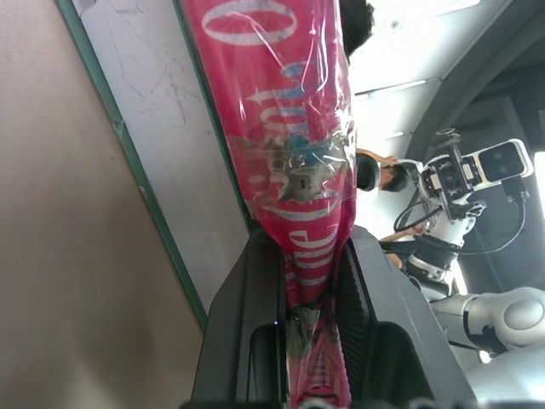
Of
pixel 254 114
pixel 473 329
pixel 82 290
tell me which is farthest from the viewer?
pixel 473 329

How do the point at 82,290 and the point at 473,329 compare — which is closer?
the point at 82,290

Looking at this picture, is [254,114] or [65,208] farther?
[65,208]

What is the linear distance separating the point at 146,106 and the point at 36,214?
0.042 m

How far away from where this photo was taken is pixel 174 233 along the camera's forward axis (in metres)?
0.110

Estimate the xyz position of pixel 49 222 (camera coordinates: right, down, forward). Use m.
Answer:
(-0.053, 0.004, 0.079)

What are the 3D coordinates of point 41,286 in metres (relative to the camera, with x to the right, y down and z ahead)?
(-0.051, 0.018, 0.074)

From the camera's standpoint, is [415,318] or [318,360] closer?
[415,318]

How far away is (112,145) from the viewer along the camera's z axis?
0.097 metres

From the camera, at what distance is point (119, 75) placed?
0.097 metres

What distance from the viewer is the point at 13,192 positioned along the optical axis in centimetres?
7.2

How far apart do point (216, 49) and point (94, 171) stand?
5.4 cm

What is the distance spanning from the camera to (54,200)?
81mm

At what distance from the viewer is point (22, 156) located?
75 mm

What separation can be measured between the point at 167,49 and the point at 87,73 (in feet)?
0.077

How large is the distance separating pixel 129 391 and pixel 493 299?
1.362 ft

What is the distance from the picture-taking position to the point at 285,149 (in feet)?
0.207

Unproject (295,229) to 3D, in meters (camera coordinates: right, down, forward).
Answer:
(0.005, 0.005, 0.070)

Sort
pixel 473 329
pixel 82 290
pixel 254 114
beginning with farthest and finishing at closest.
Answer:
pixel 473 329, pixel 82 290, pixel 254 114

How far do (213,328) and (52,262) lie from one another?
0.044 metres

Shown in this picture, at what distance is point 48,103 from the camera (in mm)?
84

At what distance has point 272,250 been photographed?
0.073 metres

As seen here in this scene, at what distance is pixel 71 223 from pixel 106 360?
3.6cm
